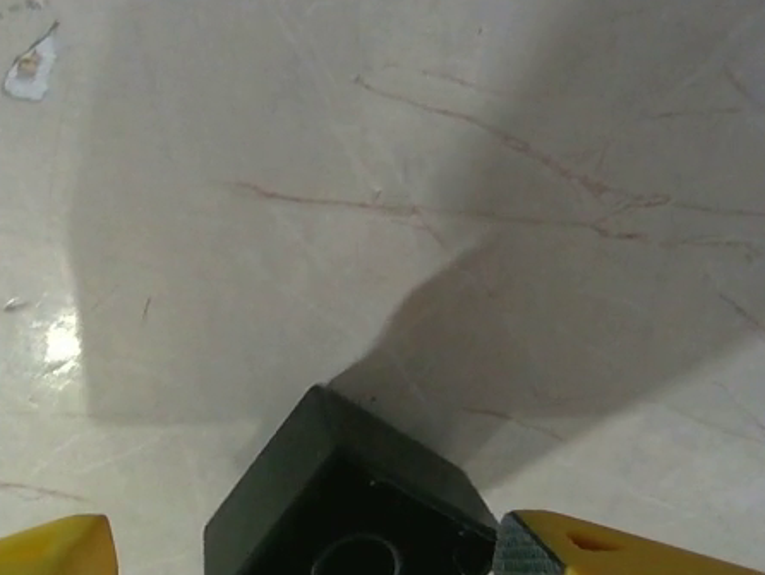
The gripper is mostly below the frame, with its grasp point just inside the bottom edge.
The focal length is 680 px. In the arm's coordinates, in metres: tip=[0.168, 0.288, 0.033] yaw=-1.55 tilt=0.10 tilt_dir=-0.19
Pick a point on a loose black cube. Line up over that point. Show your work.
Loose black cube: pixel (347, 560)
Going straight down, the gripper lands at: (306, 545)
Offset right in the image ≈ 0.006 m
Offset up in the image ≈ -0.003 m
Image right, in the arm's axes = (cos(yaw), sin(yaw)) = (cos(-1.55), sin(-1.55)) = (0.021, -1.000)
Image up, in the arm's axes = (-sin(yaw), cos(yaw)) = (1.000, 0.021)
Move = offset right × image right + offset up × image up = 0.006 × (0.021, -1.000) + (-0.003) × (1.000, 0.021) = (-0.003, -0.006) m
Goal = tip + move = (0.168, 0.288) + (-0.003, -0.006) = (0.165, 0.282) m
Distance to move = √((-0.003)² + (-0.006)²) = 0.007 m
Lined up already (within 0.02 m)? 0.007 < 0.02, so yes
